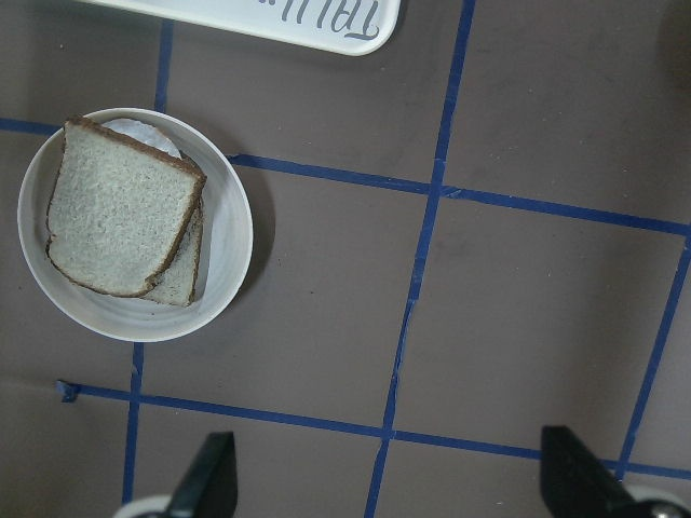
Query: Tell me the distance between the camera and the plate @ (123, 318).
[A] 45.3 centimetres
[B] 82.0 centimetres
Result: [A] 45.3 centimetres
Query: Need to align with the bread @ (125, 199): what's my horizontal and vertical correction?
[A] right: 18.8 centimetres, then up: 7.8 centimetres
[B] left: 18.8 centimetres, then down: 7.8 centimetres
[C] left: 18.8 centimetres, then up: 7.8 centimetres
[D] right: 18.8 centimetres, then down: 7.8 centimetres
Result: [C] left: 18.8 centimetres, then up: 7.8 centimetres
Query: Exercise: find the lateral displacement from the fingertips to the plate @ (123, 318).
[A] right: 21.5 centimetres
[B] left: 21.5 centimetres
Result: [B] left: 21.5 centimetres
Query: How far forward must the end effector still travel before its fingertips draw even with the bread @ (125, 199)?
[A] 12.8 centimetres
[B] 24.6 centimetres
Result: [B] 24.6 centimetres
